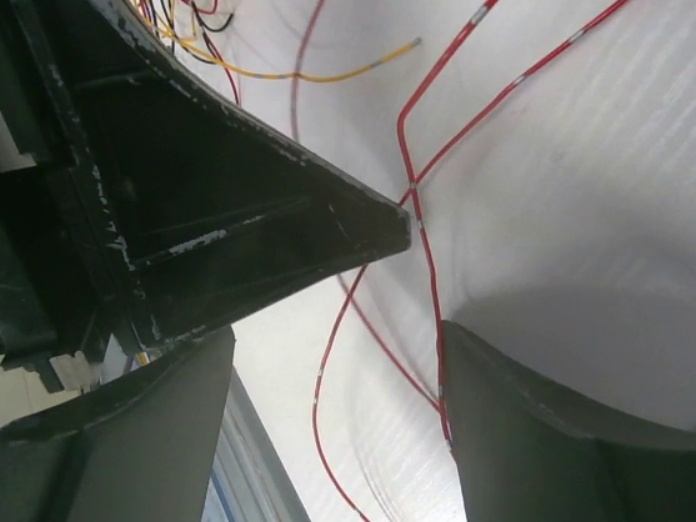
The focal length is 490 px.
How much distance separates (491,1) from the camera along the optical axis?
129mm

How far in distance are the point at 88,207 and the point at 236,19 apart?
0.568 feet

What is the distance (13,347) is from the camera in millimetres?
97

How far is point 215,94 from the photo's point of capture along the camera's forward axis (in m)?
0.11

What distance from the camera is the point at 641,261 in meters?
0.11

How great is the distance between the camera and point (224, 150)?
116mm

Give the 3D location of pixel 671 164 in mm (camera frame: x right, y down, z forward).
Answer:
(66, -20, 101)

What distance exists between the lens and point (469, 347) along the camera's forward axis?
12.0cm

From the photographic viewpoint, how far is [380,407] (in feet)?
0.60

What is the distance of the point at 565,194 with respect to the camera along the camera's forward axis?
0.390ft

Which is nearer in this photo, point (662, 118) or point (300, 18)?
point (662, 118)

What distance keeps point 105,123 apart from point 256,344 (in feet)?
0.58

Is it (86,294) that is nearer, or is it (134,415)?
(134,415)

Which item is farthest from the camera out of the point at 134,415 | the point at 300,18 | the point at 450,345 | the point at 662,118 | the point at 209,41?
the point at 209,41

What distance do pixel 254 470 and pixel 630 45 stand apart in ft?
0.90

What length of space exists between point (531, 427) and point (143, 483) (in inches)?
2.62

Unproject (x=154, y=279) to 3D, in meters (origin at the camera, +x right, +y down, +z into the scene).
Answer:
(-0.047, 0.004, 0.116)

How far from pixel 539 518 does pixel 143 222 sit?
10.0 cm

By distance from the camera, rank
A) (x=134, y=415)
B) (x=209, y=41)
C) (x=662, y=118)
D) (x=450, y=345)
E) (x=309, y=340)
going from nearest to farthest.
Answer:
(x=134, y=415) → (x=662, y=118) → (x=450, y=345) → (x=309, y=340) → (x=209, y=41)

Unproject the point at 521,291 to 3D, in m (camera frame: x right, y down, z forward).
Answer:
(0.046, 0.008, 0.131)

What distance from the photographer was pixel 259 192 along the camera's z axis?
0.12 m

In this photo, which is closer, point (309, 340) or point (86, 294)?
point (86, 294)

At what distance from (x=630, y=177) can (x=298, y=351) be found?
0.16m
